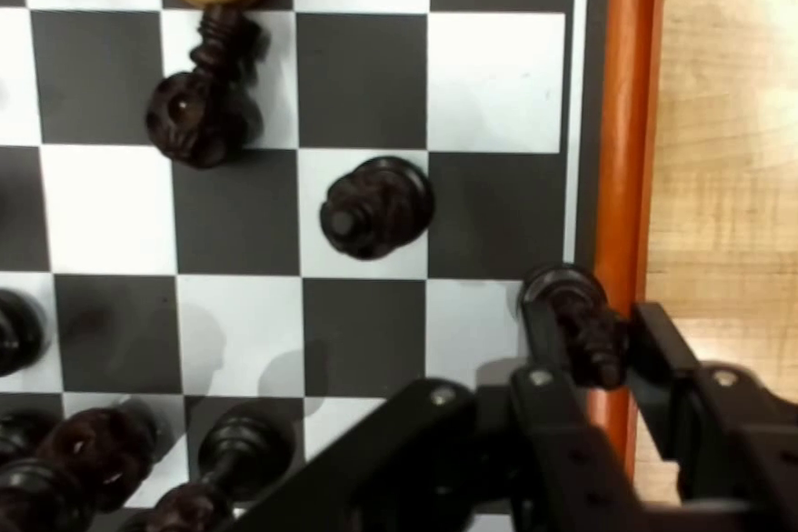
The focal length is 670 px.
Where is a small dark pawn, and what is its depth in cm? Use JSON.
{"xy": [379, 201], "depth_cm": 15.3}
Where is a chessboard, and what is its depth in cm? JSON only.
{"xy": [432, 60], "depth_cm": 19.7}
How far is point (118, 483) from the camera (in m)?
0.19
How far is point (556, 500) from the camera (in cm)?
8.7
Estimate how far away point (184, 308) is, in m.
0.21
